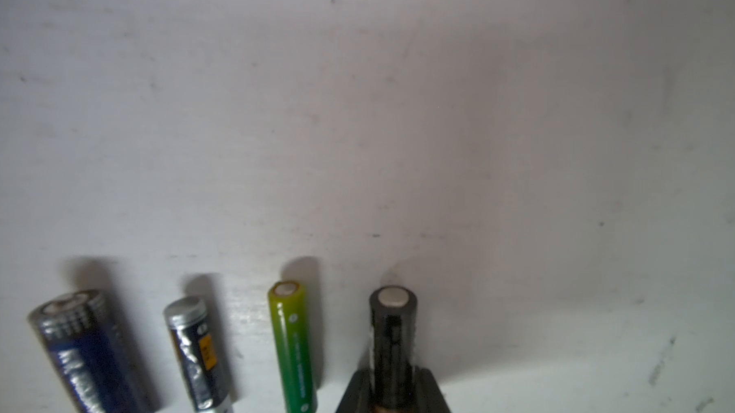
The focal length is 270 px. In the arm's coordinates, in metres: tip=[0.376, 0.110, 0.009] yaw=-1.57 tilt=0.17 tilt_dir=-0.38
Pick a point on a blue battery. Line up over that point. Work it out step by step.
Blue battery: at (94, 373)
Where the gripper would land: (388, 383)
Error right in the image ≈ -0.080 m
Error up in the image ≈ 0.019 m
Image right, in the arm's axes = (cos(yaw), sin(yaw)) = (cos(-1.57), sin(-1.57)) = (0.001, -1.000)
Image up, in the arm's axes = (-sin(yaw), cos(yaw)) = (1.000, 0.001)
Move = error right × image right + error up × image up = -0.080 × (0.001, -1.000) + 0.019 × (1.000, 0.001) = (0.019, 0.080) m
Goal = tip + move = (0.376, 0.110) + (0.019, 0.080) = (0.395, 0.190) m
Length of the move = √(0.019² + 0.080²) = 0.082 m
Already lined up (within 0.02 m)? 0.082 ≥ 0.02, so no
